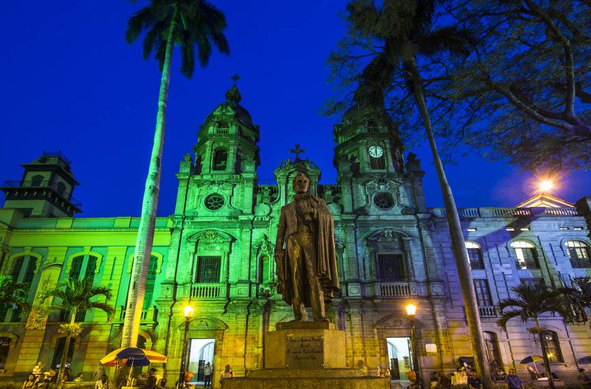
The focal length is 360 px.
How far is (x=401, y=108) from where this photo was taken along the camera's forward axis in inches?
763

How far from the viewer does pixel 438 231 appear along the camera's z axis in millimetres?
24878

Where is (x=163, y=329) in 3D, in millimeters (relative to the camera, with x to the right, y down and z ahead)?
(-7923, 8090, 21515)

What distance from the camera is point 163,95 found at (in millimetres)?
19523

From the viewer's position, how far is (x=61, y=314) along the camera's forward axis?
23684 mm

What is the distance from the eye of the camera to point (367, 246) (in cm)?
2401

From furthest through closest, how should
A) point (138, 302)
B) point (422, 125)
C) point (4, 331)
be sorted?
1. point (4, 331)
2. point (422, 125)
3. point (138, 302)

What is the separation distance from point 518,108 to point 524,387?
12100 mm

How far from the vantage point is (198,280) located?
23.2 metres

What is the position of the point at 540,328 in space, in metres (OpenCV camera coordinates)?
(14.58, 8.00, 21.29)

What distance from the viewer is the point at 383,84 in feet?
63.5

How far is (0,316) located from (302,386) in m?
27.5

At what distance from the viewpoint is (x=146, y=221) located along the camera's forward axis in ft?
55.6

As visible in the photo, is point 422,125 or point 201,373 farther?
point 201,373

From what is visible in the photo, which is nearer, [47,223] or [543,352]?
[543,352]

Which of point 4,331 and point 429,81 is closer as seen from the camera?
point 429,81

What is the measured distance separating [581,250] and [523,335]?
7.69 m

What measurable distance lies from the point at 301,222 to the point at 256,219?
18.0m

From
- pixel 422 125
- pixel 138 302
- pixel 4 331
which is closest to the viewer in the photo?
pixel 138 302

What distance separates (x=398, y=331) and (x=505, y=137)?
13329 millimetres

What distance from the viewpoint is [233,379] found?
202 inches

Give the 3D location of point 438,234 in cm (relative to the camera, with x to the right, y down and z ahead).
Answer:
(989, 274, 2480)

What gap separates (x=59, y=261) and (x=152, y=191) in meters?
13.1
